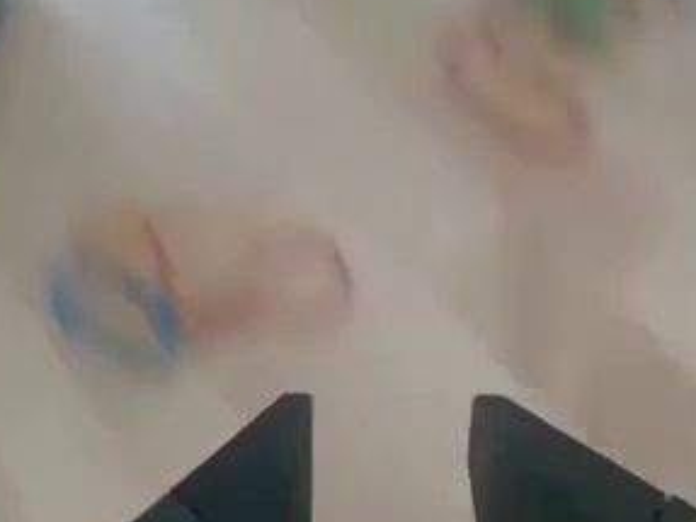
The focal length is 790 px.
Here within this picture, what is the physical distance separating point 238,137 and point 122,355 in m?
0.115

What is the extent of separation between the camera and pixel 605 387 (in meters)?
0.287

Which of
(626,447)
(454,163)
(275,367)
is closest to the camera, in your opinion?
(626,447)

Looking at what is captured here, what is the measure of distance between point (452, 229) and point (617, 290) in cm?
6.9

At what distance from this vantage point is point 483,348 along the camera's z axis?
0.993ft

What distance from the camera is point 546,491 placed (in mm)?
80

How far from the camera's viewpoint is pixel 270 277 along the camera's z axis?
337 millimetres

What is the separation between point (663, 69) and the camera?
33.7 cm

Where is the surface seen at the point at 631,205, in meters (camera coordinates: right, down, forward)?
(0.111, -0.021, 0.315)

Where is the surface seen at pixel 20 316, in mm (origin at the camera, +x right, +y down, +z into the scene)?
(-152, 26, 357)

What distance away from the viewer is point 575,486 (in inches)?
3.07

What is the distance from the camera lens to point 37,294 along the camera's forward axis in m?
0.360

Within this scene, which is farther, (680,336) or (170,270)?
(170,270)

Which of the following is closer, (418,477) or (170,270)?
(418,477)

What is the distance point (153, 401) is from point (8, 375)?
0.246 feet

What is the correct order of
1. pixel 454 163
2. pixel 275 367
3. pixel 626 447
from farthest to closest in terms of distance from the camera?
1. pixel 454 163
2. pixel 275 367
3. pixel 626 447

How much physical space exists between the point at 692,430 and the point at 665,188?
0.096 metres

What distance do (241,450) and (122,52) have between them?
369 mm

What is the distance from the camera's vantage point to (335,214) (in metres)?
0.342

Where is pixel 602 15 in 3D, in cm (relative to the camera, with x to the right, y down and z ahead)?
(11.1, -10.6, 35.5)

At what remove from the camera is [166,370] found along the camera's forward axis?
0.329 metres

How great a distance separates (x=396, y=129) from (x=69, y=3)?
21.1cm

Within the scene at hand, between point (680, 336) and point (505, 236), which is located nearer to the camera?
point (680, 336)
